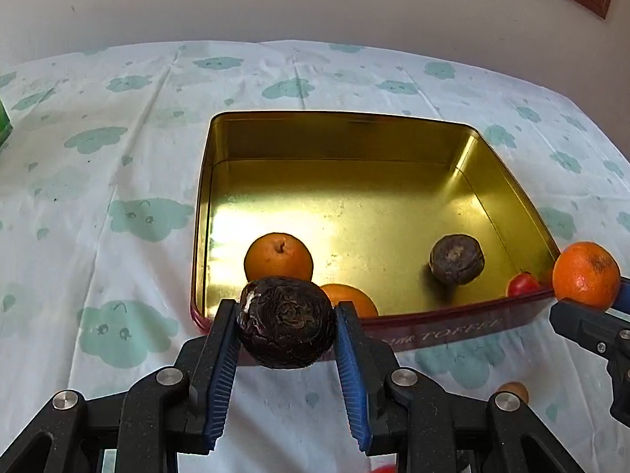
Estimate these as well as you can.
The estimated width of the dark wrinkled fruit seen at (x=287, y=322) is 3.1cm.
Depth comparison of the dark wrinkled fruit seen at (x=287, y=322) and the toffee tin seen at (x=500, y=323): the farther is the toffee tin.
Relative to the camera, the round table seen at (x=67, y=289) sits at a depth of 20.2cm.
